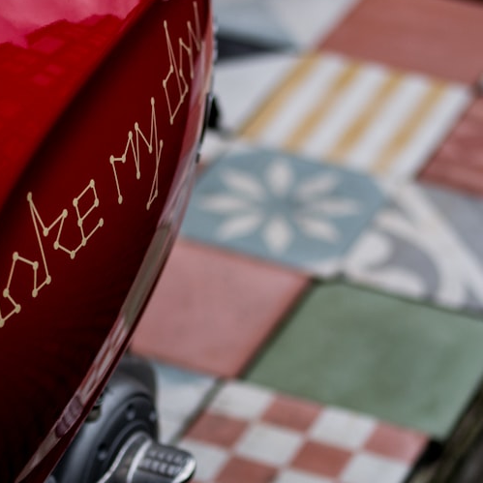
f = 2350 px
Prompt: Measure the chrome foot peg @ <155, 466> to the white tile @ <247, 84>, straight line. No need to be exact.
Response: 0.9 m

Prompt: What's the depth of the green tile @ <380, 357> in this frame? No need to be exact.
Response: 2.2 m

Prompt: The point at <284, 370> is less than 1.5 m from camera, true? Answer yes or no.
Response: No

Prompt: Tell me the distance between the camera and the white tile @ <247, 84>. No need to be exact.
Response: 2.6 m

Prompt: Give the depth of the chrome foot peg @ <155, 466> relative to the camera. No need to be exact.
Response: 1.8 m

